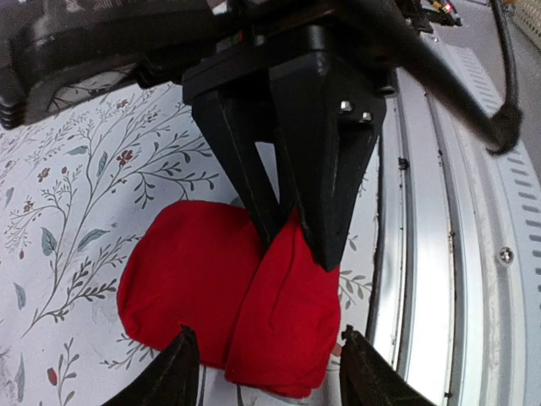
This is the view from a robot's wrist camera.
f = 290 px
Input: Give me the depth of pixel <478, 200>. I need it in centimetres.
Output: about 14.7 centimetres
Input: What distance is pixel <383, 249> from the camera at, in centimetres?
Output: about 14.1 centimetres
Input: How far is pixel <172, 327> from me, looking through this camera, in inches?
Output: about 4.8 inches
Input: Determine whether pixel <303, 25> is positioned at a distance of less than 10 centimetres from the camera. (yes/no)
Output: yes
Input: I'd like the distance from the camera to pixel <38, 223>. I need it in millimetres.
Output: about 177 millimetres
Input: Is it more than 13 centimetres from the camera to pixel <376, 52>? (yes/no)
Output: no
